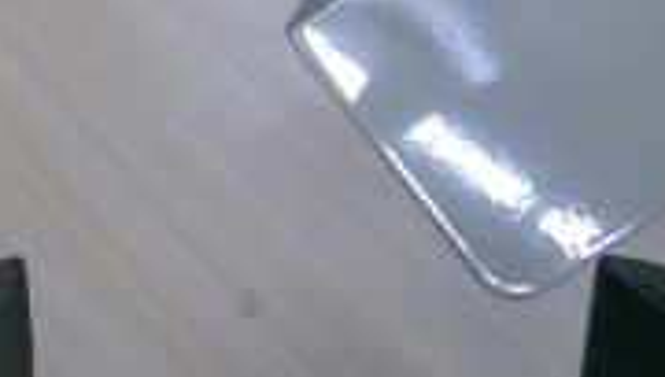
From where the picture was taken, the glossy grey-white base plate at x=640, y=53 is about nineteen centimetres away.
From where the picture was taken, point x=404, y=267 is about eighteen centimetres away.
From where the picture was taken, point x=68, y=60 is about twenty centimetres away.
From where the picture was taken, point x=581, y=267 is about eighteen centimetres away.
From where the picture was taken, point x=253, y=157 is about nineteen centimetres away.
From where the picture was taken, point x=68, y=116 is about twenty centimetres away.
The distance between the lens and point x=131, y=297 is nineteen centimetres.
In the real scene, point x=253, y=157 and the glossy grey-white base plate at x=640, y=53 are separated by nine centimetres, point to point.
